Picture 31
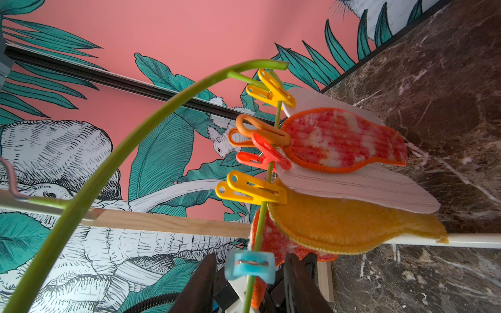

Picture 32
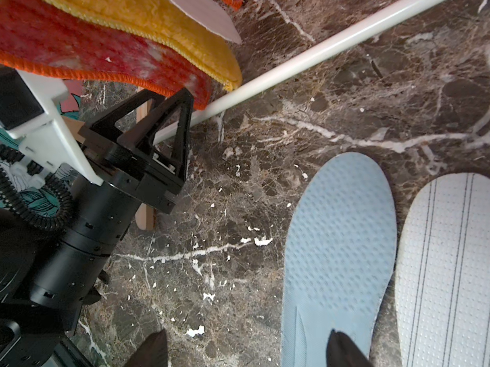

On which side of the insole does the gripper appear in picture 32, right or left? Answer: Left
